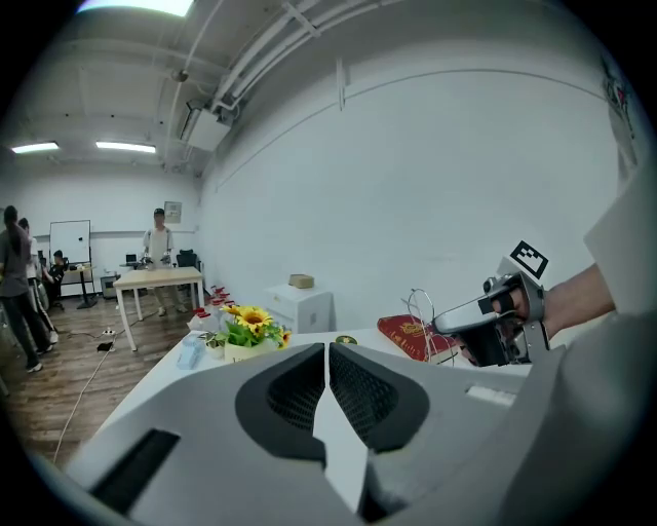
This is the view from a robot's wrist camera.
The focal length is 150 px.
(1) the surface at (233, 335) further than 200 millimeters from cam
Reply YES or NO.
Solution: YES
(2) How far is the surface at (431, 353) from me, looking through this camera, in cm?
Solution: 37.0 centimeters
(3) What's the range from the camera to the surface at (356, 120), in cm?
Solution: 78.7 centimeters
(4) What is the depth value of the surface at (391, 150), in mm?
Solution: 692 millimeters
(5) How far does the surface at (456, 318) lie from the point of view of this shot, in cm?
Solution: 15.4 centimeters
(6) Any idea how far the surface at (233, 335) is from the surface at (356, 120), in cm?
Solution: 127.4 centimeters
